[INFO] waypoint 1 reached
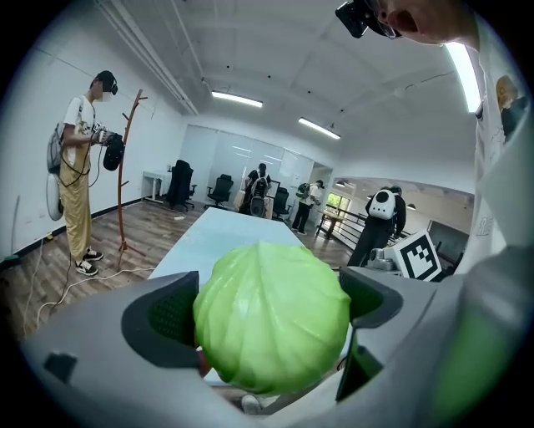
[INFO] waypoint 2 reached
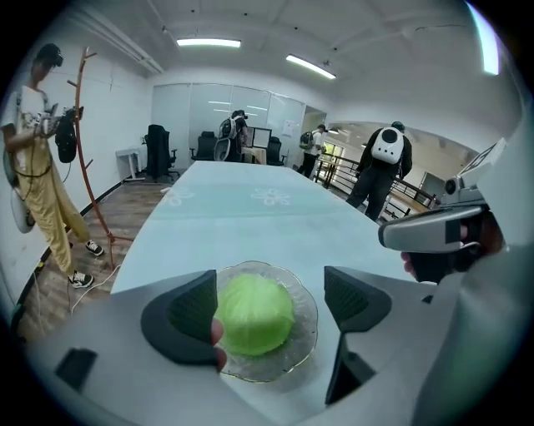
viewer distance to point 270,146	3.43 m
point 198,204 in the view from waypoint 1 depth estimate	3.49 m
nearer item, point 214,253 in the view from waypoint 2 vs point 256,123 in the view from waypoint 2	Point 214,253 in the view from waypoint 2
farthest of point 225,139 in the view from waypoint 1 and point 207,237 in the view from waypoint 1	Point 225,139 in the view from waypoint 1
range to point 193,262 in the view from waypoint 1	0.44 m
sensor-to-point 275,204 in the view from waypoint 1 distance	4.05 m
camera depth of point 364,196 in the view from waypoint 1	3.65 m
